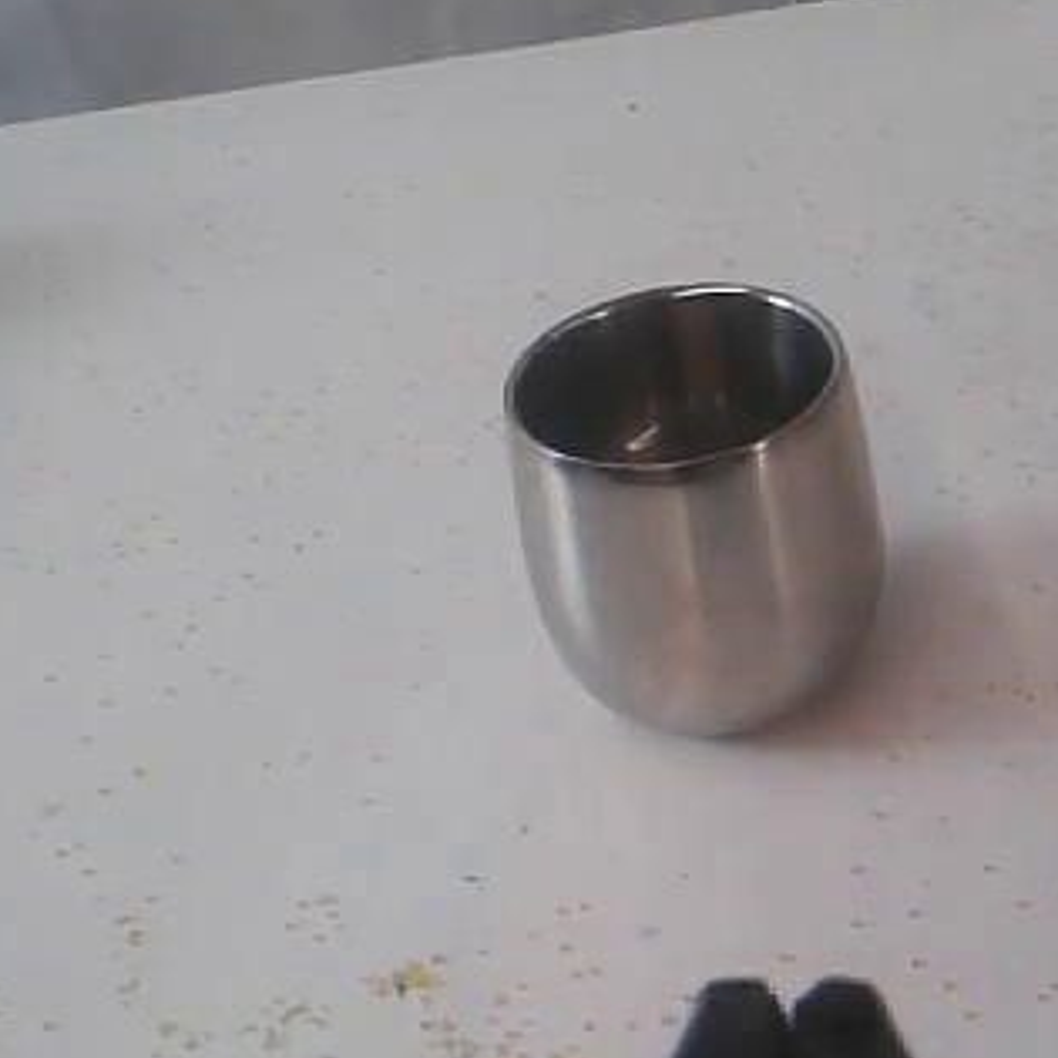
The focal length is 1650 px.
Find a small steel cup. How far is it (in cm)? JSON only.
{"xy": [696, 508], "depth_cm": 30.5}
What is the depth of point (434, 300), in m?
0.517
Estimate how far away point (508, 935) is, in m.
0.319
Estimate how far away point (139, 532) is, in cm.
43.6
